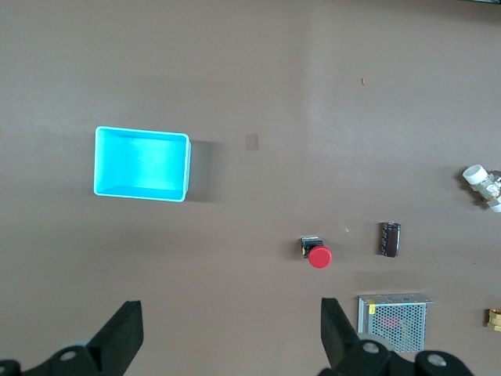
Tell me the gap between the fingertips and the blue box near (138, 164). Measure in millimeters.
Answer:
The gap from the gripper tips to the blue box is around 445 millimetres.
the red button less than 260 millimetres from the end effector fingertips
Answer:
No
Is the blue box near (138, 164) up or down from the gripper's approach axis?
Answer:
For pointing at the blue box near (138, 164), the required vertical shift in gripper coordinates is up.
